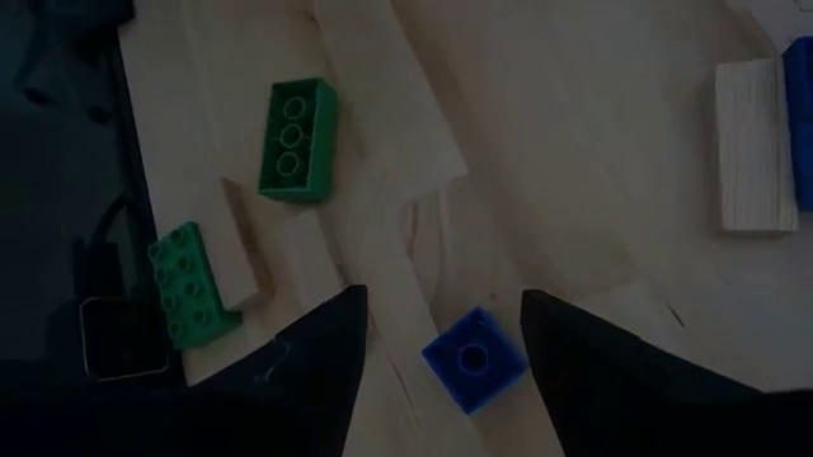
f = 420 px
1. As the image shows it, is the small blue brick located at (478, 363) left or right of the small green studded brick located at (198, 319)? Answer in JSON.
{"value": "right"}
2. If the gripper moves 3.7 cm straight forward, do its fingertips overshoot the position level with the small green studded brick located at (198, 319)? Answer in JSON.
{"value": false}
